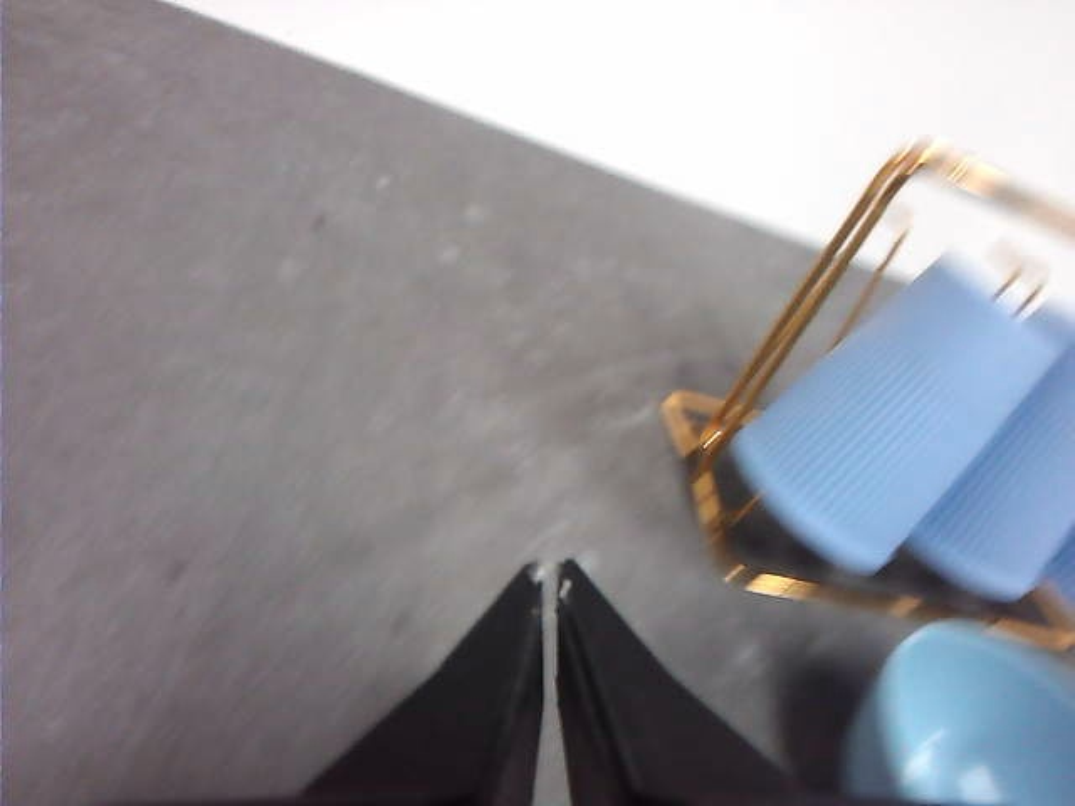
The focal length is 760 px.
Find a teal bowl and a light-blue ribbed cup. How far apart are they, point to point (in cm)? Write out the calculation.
Teal bowl: pixel (964, 721), depth ≈ 29.5 cm
Light-blue ribbed cup: pixel (852, 454), depth ≈ 29.9 cm
Offset in the image plane ≈ 11.1 cm
Depth offset = 29.9 - 29.5 = 0.4 cm
Straight-line distance = √(offset in the image plane² + depth offset²) = √(11.1² + 0.4²) = 11.1 cm
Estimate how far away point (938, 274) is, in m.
0.295
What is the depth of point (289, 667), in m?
0.234
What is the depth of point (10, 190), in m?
0.360
